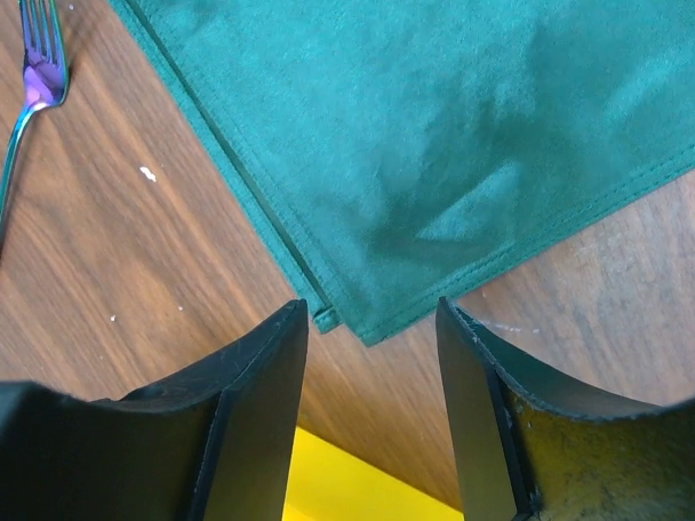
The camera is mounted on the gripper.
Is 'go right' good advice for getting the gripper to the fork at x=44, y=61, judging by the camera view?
no
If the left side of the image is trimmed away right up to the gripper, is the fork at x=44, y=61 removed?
yes
